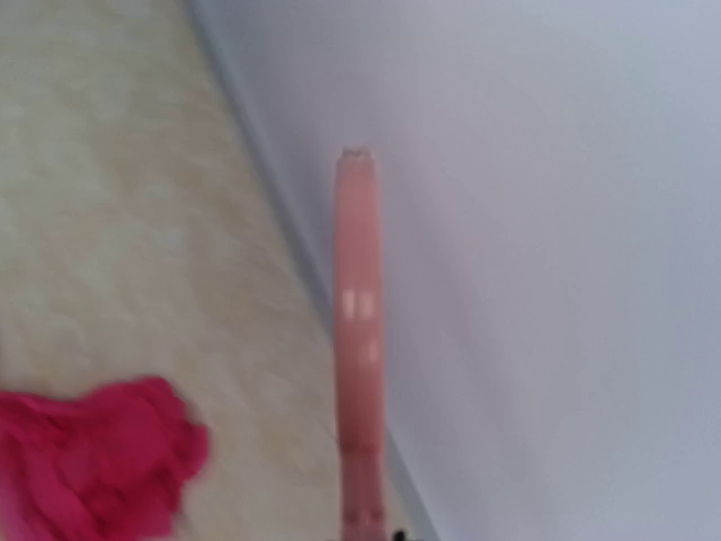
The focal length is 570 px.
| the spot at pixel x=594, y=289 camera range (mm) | 302 |
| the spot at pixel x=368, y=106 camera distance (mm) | 342 |
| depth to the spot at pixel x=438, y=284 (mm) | 348 |
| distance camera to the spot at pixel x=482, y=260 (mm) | 330 |
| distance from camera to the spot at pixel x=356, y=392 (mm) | 108 |
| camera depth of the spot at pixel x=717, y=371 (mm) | 277 |
